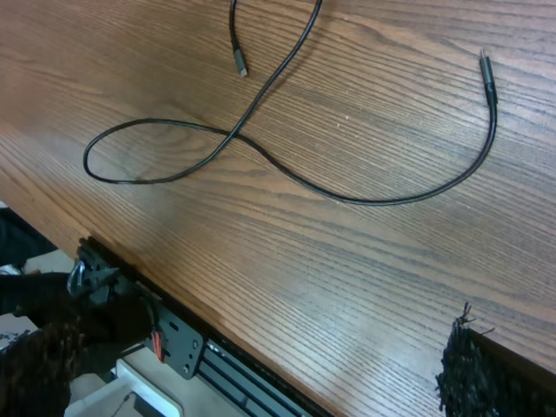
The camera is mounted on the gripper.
Q1. Should the arm shift up or down, in the image from its camera, to be aimed at the dark slim plug at (490,90)?
A1. Up.

Q2. What side-to-side motion aligns the claw with the dark slim plug at (490,90)?
A2. 170 millimetres right.

Q3. How far away does the dark slim plug at (490,90) sit from the point where this was shot?
A3. 282 millimetres.

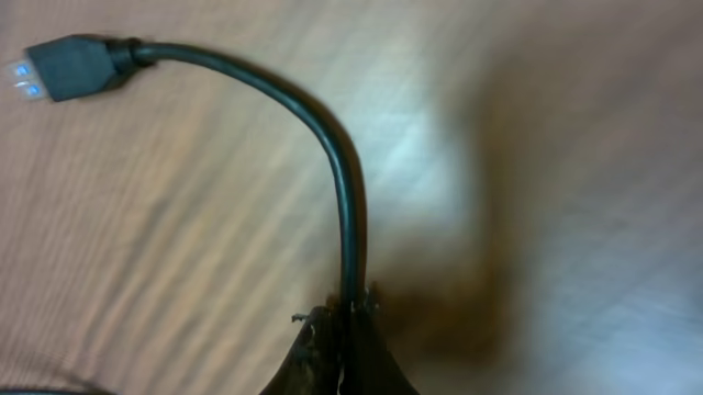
Q4. Should the arm shift up or down, in the image from its camera, to be aimed at the plug at (77,66)?
A4. Up.

Q5. What side-to-side motion aligns the claw with the plug at (77,66)?
A5. 80 millimetres left.

Q6. How far away does the plug at (77,66) sit from the point where this was shot?
A6. 103 millimetres.

